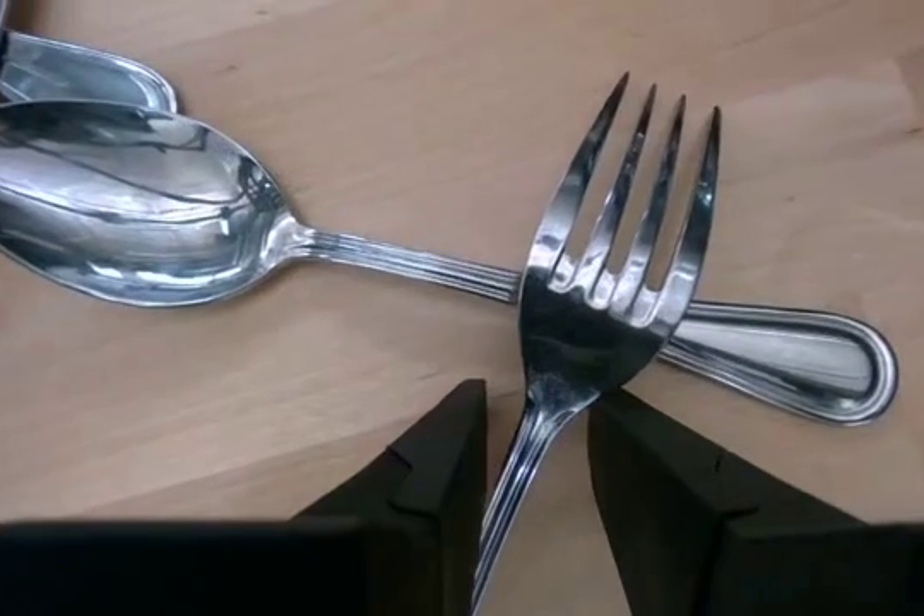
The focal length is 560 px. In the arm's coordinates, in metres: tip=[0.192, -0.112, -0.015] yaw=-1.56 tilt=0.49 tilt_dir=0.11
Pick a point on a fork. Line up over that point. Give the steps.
Fork: at (601, 254)
Going straight down, the gripper lands at: (546, 397)
Gap right in the picture ≈ 0.010 m
Gap up in the picture ≈ 0.026 m
Picture right, in the arm's axes = (cos(yaw), sin(yaw)) = (cos(-1.56), sin(-1.56)) = (0.011, -1.000)
Picture up, in the arm's axes = (-sin(yaw), cos(yaw)) = (1.000, 0.011)
Move = gap right × picture right + gap up × picture up = 0.010 × (0.011, -1.000) + 0.026 × (1.000, 0.011) = (0.026, -0.010) m
Target = tip + move = (0.192, -0.112) + (0.026, -0.010) = (0.218, -0.122) m
Length of the move = √(0.026² + (-0.010)²) = 0.028 m
Lined up to begin with (within 0.02 m)? 0.028 ≥ 0.02, so no
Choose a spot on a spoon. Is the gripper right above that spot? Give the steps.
Spoon: at (137, 197)
Going straight down, the gripper lands at: (546, 397)
Gap right in the picture ≈ -0.081 m
Gap up in the picture ≈ 0.039 m
Picture right, in the arm's axes = (cos(yaw), sin(yaw)) = (cos(-1.56), sin(-1.56)) = (0.011, -1.000)
Picture up, in the arm's axes = (-sin(yaw), cos(yaw)) = (1.000, 0.011)
Move = gap right × picture right + gap up × picture up = -0.081 × (0.011, -1.000) + 0.039 × (1.000, 0.011) = (0.038, 0.081) m
Target = tip + move = (0.192, -0.112) + (0.038, 0.081) = (0.230, -0.031) m
Length of the move = √(0.038² + 0.081²) = 0.089 m
Lined up (within 0.02 m)? 0.089 ≥ 0.02, so no
